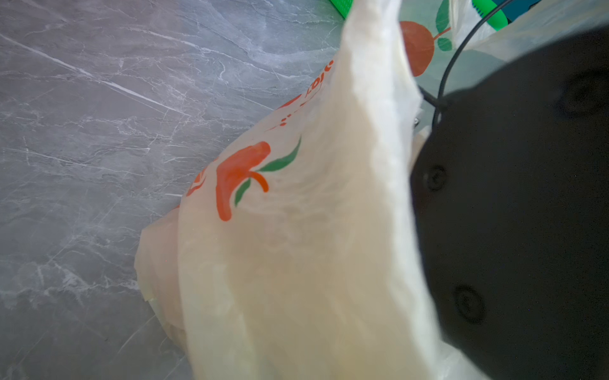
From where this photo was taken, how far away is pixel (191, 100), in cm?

The depth is 31.9 centimetres.

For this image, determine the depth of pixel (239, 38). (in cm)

Roughly 39.1 centimetres from the viewpoint.

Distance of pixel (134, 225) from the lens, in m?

I'd estimate 0.240 metres.

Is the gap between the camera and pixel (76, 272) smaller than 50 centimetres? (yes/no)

Yes

